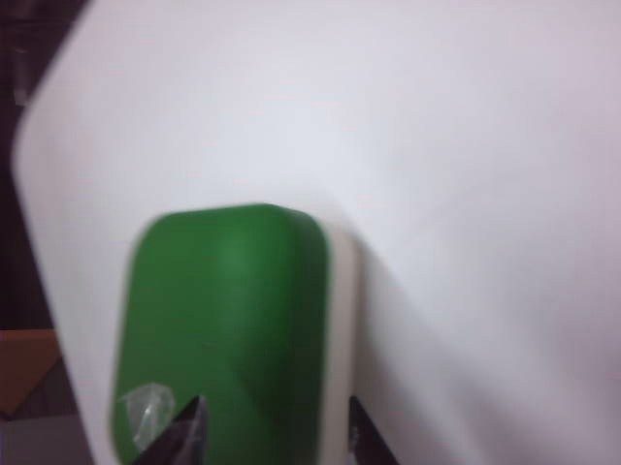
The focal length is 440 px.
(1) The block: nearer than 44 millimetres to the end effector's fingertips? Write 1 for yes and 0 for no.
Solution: 0
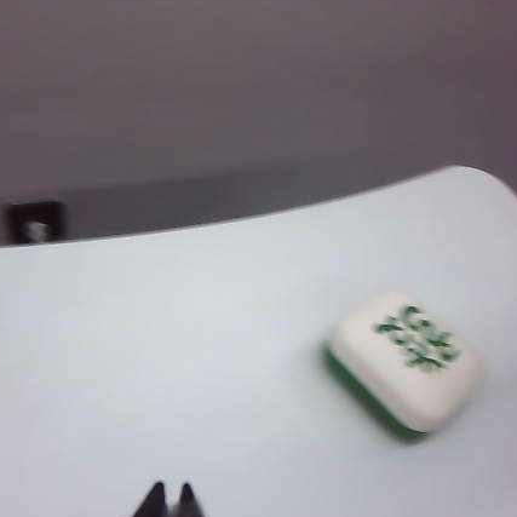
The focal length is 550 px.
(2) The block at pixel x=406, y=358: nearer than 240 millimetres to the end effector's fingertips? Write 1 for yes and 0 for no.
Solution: 0
